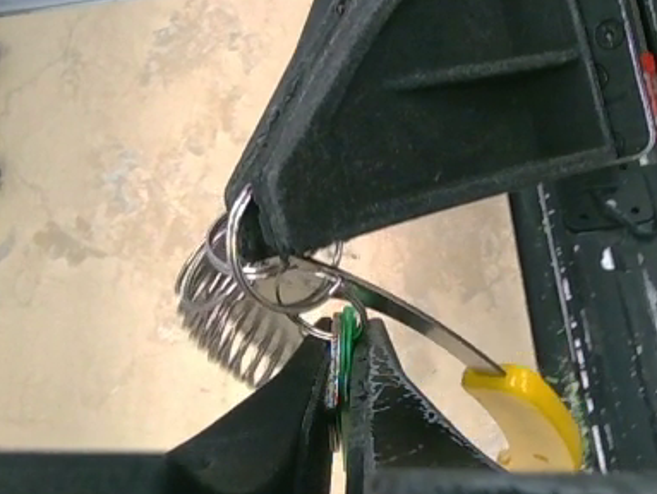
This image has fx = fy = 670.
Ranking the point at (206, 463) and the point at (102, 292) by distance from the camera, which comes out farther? The point at (102, 292)
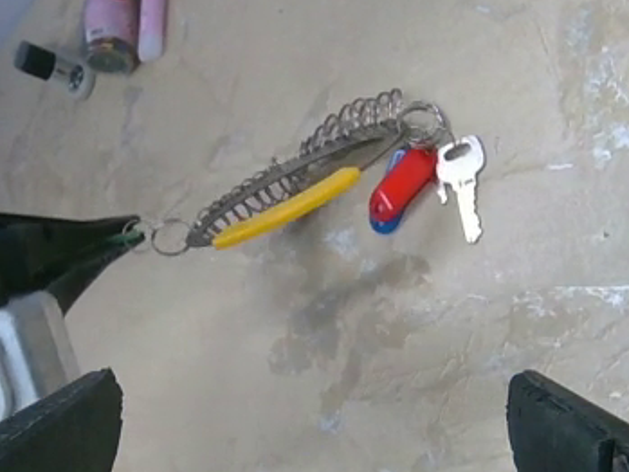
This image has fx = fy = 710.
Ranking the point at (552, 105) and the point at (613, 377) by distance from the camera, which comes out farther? The point at (552, 105)
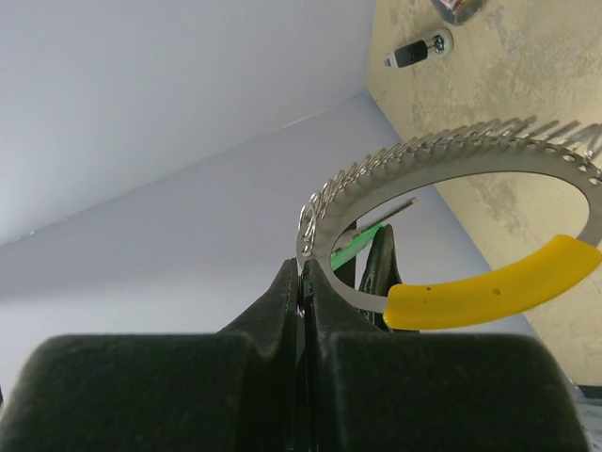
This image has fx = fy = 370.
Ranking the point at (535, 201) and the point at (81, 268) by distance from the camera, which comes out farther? The point at (81, 268)
